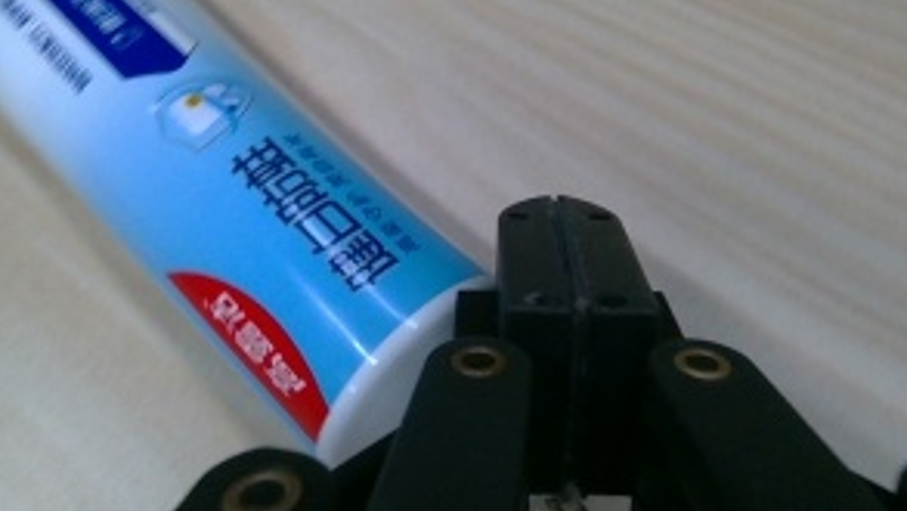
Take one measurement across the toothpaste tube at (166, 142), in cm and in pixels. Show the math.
True span ≈ 4.2 cm
Edges: (98, 209), (251, 60)
Span in the image = √((251 - 98)² + (209 - 60)²) = 214 px
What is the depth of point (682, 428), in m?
0.060
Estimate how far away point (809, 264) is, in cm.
13.2
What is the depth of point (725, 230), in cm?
13.5
